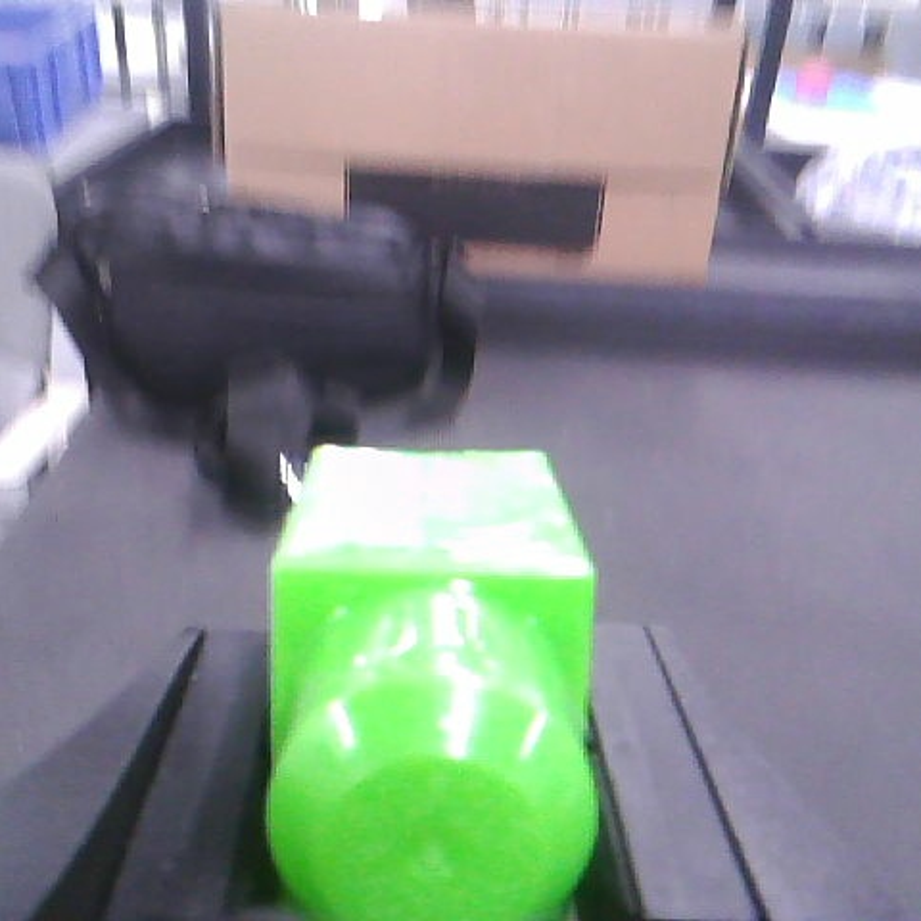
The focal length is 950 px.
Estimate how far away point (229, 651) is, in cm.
10.3
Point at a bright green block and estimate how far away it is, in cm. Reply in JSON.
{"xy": [434, 574], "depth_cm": 8.9}
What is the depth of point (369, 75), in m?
0.822
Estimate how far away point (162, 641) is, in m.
0.555
